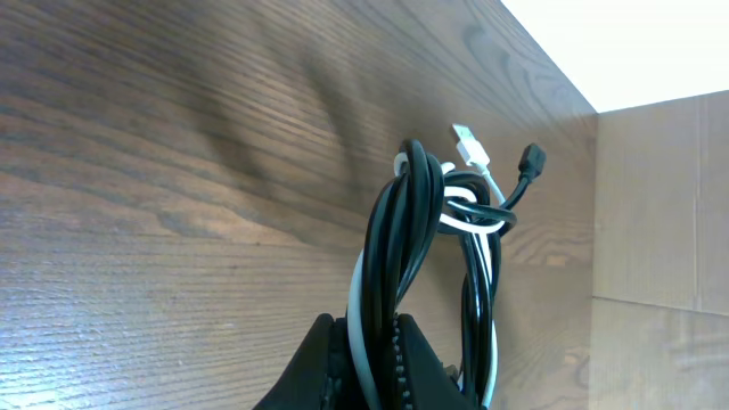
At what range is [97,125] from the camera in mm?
185

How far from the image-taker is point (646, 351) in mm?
721

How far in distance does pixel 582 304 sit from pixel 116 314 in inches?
32.20

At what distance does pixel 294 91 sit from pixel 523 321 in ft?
1.549

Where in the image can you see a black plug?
(532,160)

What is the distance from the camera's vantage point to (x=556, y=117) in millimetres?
653

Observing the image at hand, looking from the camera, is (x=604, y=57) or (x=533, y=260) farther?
(x=604, y=57)

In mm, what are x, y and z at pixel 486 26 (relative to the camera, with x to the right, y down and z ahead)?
(154, -230, 472)

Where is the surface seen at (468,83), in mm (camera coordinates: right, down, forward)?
(121, -145, 440)

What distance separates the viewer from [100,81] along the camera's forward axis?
7.31 inches

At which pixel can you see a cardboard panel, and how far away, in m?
[660,228], 0.732 m

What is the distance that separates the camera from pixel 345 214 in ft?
0.989

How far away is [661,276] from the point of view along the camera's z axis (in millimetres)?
720

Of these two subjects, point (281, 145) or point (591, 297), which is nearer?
point (281, 145)

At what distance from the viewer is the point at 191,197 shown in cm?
21.7

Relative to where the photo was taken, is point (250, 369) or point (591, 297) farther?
point (591, 297)

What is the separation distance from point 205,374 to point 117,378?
46 millimetres

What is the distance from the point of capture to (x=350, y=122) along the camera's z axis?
1.003 feet

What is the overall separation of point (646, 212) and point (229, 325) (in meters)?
0.842

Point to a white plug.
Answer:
[469,145]
